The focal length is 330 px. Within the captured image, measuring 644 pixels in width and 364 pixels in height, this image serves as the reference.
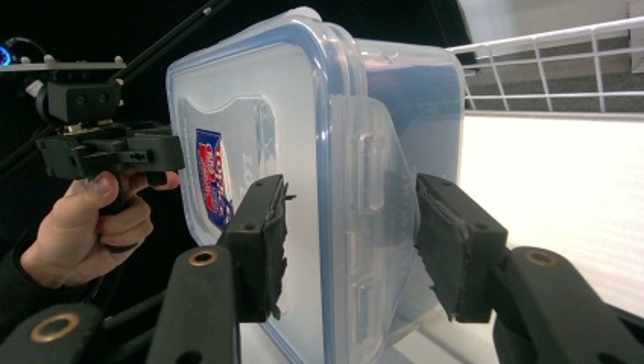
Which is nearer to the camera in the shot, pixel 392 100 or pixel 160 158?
pixel 392 100

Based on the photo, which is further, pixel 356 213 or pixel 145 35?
pixel 145 35

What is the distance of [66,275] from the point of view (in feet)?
0.938

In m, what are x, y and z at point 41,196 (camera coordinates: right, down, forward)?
(-0.810, 0.043, 0.948)

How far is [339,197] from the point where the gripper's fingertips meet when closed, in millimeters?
30

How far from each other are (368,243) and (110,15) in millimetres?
1190

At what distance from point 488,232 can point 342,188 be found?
1.34 inches

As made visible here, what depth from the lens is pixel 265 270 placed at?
70 millimetres

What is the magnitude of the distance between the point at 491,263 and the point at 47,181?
3.934 feet

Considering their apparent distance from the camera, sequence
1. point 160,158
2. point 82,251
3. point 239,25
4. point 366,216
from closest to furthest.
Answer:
point 366,216
point 160,158
point 82,251
point 239,25

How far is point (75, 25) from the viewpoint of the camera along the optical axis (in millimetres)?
933

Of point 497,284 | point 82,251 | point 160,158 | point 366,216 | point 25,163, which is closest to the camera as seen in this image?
point 497,284

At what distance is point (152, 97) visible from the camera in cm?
104.1

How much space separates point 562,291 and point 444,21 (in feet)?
5.005

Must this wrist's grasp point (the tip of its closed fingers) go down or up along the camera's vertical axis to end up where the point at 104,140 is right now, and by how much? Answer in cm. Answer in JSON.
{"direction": "up", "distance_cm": 4.0}

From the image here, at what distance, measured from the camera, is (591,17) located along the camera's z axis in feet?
4.280

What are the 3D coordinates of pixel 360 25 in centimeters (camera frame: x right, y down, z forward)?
(16.2, -64.5, 135.4)

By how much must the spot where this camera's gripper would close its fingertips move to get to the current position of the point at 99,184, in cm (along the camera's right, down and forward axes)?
(-16.8, -0.5, 12.2)

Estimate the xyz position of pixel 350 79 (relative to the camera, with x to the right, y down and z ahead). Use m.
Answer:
(0.007, -0.025, 0.080)

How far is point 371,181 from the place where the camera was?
0.286 ft

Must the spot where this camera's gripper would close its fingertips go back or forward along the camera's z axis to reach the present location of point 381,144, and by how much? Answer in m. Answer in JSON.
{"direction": "back", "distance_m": 0.025}

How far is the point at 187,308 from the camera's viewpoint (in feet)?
0.167

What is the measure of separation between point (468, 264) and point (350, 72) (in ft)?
0.170

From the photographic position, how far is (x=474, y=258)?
0.232ft

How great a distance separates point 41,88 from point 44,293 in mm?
177

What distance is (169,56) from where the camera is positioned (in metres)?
1.038
